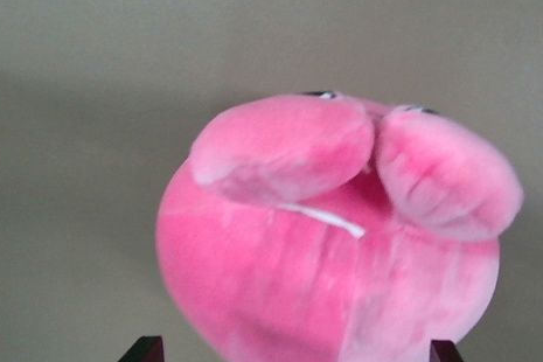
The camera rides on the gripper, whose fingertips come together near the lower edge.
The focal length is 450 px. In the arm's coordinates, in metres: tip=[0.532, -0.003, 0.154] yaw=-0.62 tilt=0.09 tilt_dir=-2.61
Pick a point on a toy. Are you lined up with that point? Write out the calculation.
Toy: pixel (332, 222)
Spot straight below the gripper: (306, 321)
Offset right in the picture ≈ 0.011 m
Offset up in the picture ≈ 0.043 m
Picture right, in the arm's axes = (cos(yaw), sin(yaw)) = (cos(-0.62), sin(-0.62)) = (0.814, -0.581)
Picture up, in the arm's axes = (-sin(yaw), cos(yaw)) = (0.581, 0.814)
Move = offset right · picture right + offset up · picture up = 0.011 · (0.814, -0.581) + 0.043 · (0.581, 0.814) = (0.034, 0.029) m
New position = tip + move = (0.532, -0.003) + (0.034, 0.029) = (0.566, 0.026) m
Length of the move = √(0.034² + 0.029²) = 0.045 m
Lined up (within 0.02 m)? 0.045 ≥ 0.02, so no
